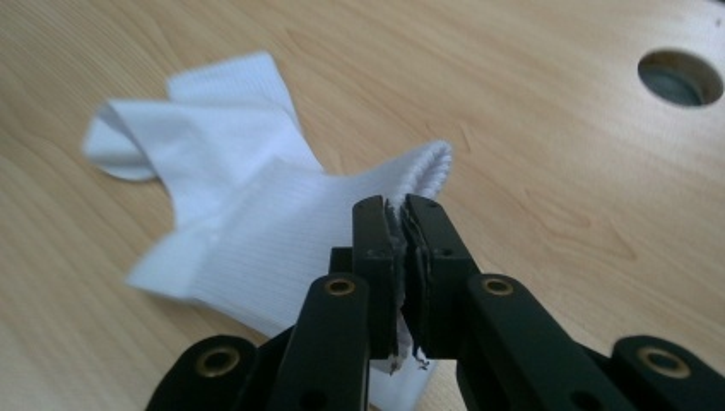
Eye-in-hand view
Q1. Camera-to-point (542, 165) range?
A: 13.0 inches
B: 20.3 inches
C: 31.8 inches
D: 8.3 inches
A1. D

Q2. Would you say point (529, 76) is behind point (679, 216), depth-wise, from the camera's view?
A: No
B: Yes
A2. B

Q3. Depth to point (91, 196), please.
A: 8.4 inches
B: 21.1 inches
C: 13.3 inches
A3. A

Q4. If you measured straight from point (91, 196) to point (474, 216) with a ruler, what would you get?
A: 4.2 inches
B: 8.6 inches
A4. B

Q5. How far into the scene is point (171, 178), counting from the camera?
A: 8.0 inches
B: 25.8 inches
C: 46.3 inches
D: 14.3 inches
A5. A

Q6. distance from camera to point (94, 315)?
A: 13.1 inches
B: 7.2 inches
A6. B

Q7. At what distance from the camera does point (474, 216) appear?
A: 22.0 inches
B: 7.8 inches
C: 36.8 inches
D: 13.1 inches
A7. B

